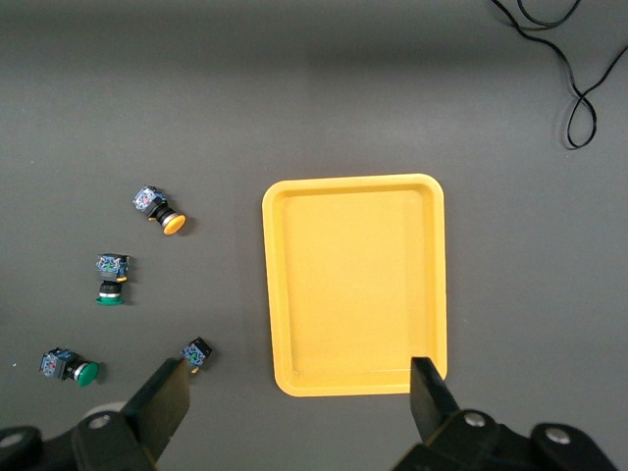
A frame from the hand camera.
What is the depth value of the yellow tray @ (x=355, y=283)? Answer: 59.5cm
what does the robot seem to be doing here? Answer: it might be about to pick up the small parts and put them in the tray, though nothing in the photo confirms it.
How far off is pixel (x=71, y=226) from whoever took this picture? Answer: 61.0cm
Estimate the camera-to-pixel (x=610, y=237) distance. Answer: 57.1cm
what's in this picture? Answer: a yellow tray sits on a grey surface with four small electronic-looking parts to its left, a black cable at the top right and black gripper fingers at the bottom.
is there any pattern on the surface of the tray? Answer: no, the tray looks plain and smooth with a raised rim.
